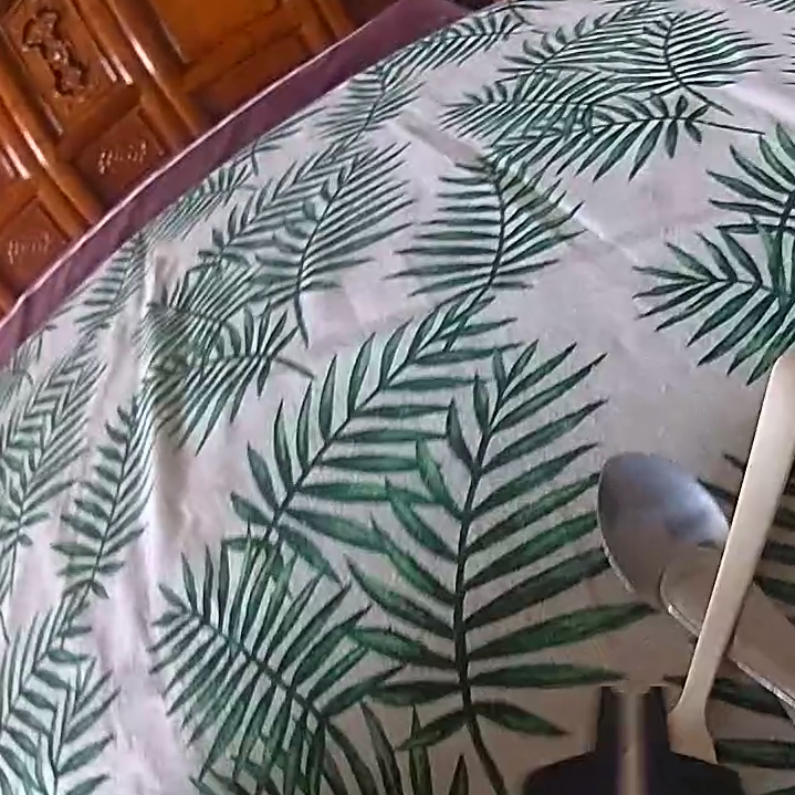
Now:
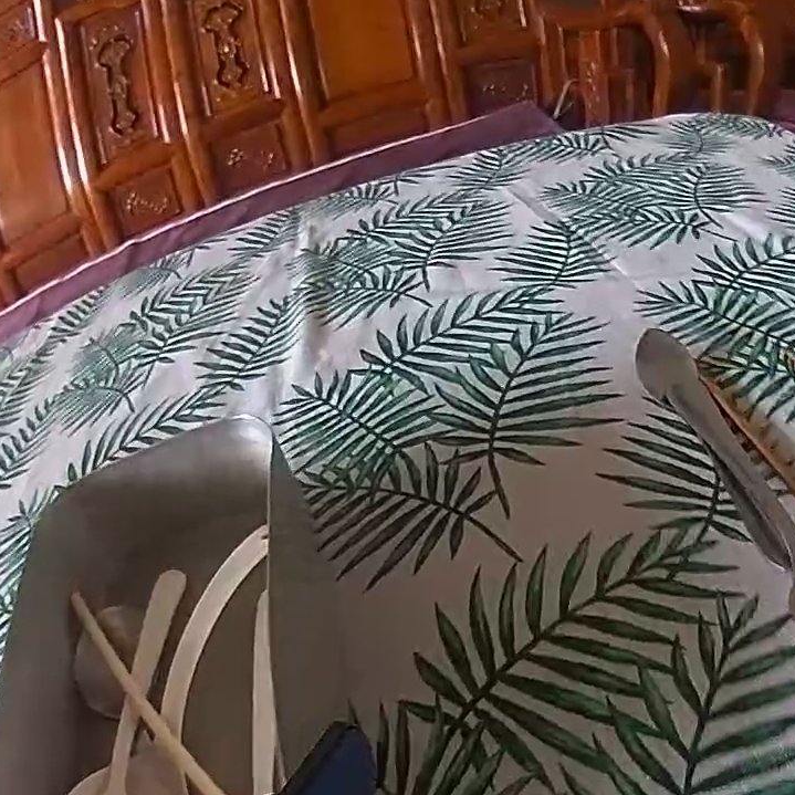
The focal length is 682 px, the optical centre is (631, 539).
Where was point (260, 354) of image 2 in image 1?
[115, 519]
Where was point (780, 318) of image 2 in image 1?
out of view
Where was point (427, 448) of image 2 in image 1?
[367, 715]
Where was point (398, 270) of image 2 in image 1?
[263, 311]
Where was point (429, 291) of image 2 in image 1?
[308, 345]
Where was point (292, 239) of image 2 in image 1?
[138, 287]
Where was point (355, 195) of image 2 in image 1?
[206, 191]
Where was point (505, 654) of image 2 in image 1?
out of view
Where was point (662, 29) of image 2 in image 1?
out of view
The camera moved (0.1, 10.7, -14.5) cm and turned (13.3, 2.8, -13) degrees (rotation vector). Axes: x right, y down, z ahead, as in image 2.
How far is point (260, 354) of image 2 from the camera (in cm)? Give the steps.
In image 1: (115, 519)
Lens distortion: too large to triangulate
Depth by eye: about 36.3 cm
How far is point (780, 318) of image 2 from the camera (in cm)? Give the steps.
In image 1: out of view, so can't triangulate
Depth by eye: about 35.8 cm
